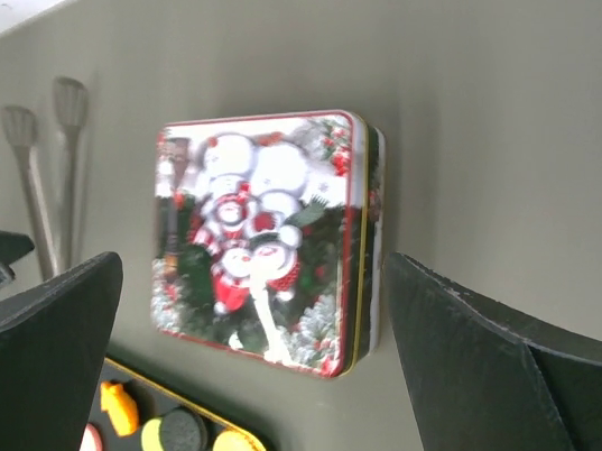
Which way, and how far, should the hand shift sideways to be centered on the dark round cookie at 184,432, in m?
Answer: 0.065 to the left
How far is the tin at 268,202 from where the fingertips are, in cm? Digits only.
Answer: 15.1
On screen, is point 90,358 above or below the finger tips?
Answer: below
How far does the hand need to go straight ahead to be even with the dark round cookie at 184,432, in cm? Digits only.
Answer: 1.2
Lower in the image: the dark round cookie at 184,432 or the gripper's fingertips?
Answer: the dark round cookie at 184,432
